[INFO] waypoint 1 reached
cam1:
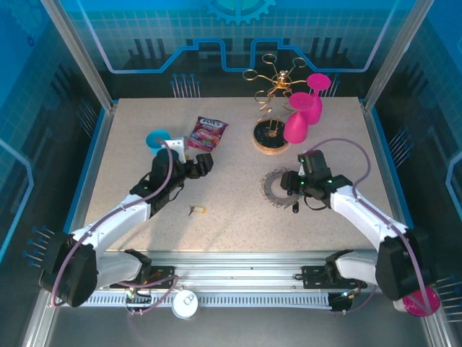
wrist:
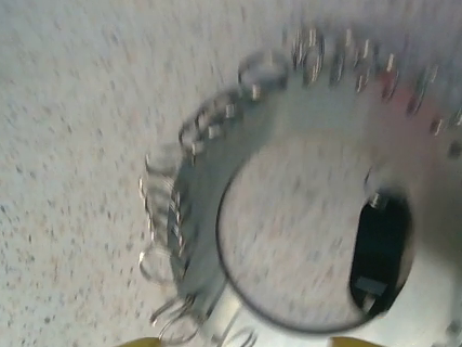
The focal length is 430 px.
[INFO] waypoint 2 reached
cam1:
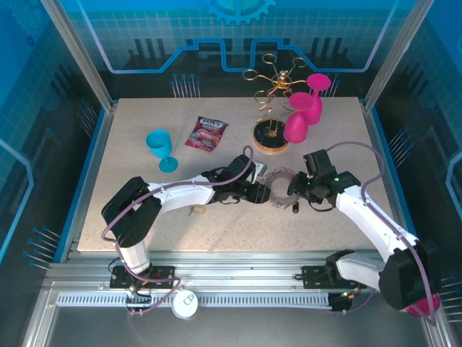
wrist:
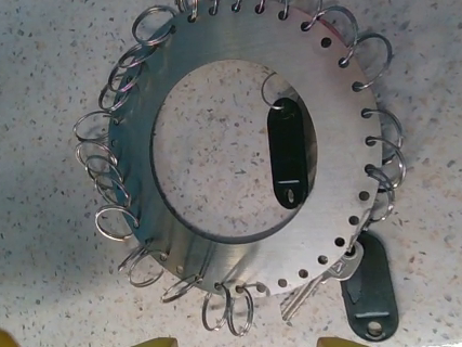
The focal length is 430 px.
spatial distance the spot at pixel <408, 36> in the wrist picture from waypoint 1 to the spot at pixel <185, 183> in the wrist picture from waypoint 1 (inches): 4.6
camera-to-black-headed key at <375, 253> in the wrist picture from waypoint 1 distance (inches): 6.5
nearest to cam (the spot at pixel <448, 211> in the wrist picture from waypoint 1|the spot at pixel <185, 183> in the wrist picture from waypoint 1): spot at pixel <448, 211> in the wrist picture from waypoint 1
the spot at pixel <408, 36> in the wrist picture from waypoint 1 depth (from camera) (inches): 6.9
